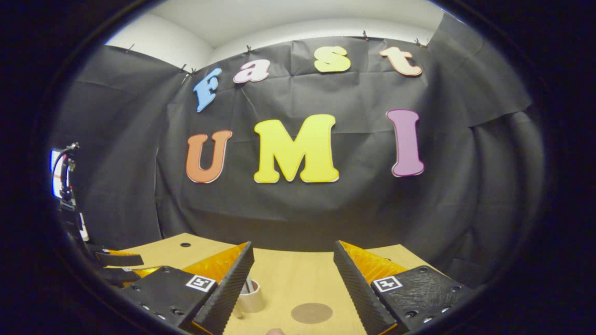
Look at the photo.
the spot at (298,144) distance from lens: 69.9 centimetres.
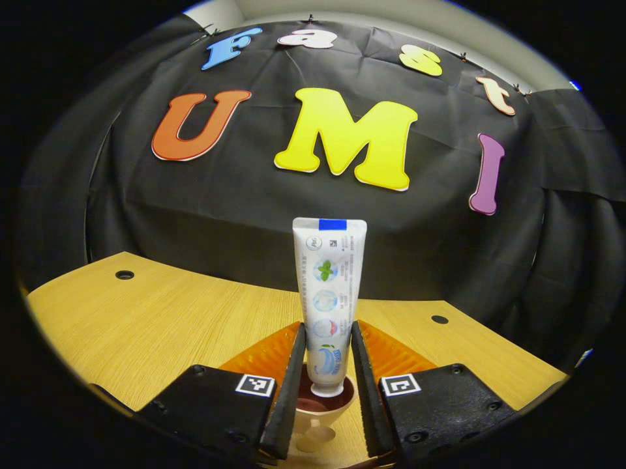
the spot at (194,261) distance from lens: 47.5 centimetres.
